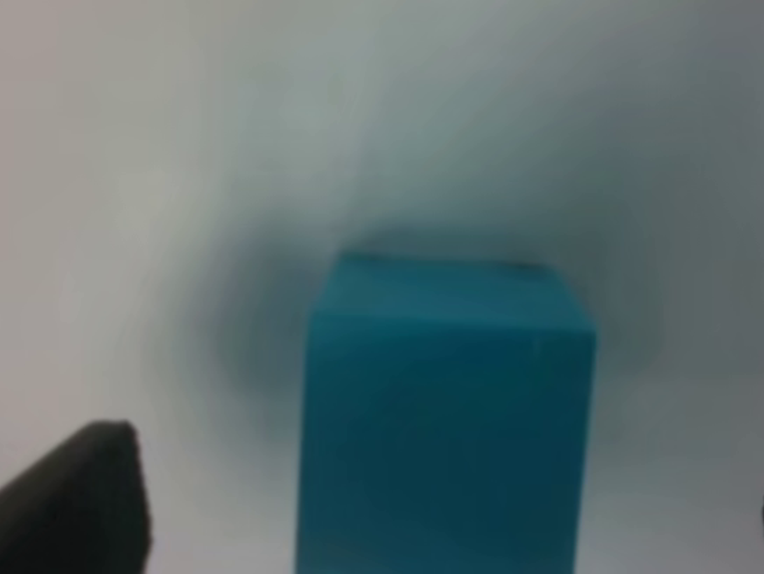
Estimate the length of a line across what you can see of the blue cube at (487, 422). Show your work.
Real size: about 3.8 cm
Endpoints: (303, 412), (588, 428)
Size in pixels = sqrt((588 - 303)^2 + (428 - 412)^2) = 285 px
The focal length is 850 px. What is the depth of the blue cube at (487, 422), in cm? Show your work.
Distance from the camera = focal length * real size / size in pixels = 850 * 3.8 / 285 = 11.3 cm
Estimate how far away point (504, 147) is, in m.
0.15
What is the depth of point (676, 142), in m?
0.15
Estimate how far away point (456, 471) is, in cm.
11.6
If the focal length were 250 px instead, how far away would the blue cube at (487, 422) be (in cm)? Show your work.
Distance from the camera = focal length * real size / size in pixels = 250 * 3.8 / 285 = 3.3 cm
